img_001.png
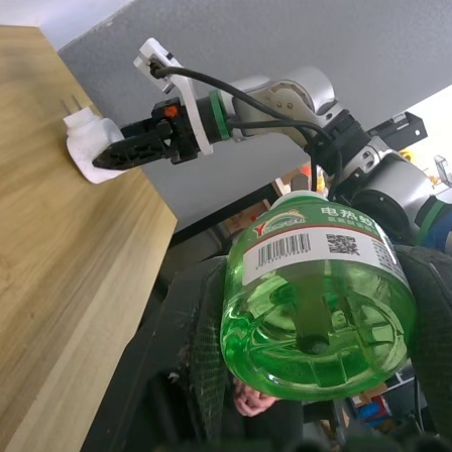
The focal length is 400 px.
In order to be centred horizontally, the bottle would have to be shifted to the left.
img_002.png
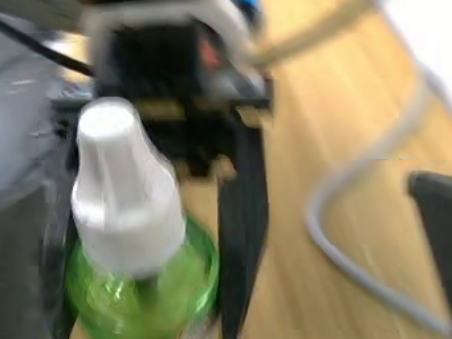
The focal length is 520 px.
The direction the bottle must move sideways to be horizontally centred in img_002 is right.
